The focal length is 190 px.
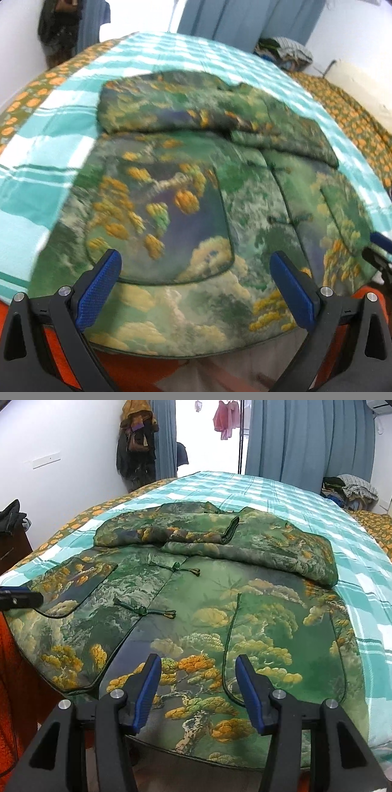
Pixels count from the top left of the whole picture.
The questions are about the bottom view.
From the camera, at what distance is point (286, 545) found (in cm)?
33.0

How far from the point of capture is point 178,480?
106.7 centimetres

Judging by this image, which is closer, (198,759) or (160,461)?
(198,759)

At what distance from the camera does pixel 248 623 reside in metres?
0.197

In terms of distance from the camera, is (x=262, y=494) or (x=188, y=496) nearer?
(x=188, y=496)

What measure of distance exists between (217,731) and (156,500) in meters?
0.783

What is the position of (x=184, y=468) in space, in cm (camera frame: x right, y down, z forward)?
(-18.1, -217.1, 261.3)

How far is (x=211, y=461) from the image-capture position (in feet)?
7.844

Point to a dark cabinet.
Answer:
(4,551)

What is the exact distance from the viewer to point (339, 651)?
6.39 inches

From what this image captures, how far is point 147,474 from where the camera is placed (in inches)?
82.38

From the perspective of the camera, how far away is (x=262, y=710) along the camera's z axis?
0.213 ft

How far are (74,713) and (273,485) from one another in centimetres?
158.3

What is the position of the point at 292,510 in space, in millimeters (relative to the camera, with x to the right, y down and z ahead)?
(434, -394, 701)

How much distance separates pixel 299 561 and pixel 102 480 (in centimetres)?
229.3

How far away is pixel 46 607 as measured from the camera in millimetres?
213

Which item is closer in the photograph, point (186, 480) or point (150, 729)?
point (150, 729)

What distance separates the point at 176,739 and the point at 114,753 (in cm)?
9.4

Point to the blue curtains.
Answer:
(306, 439)
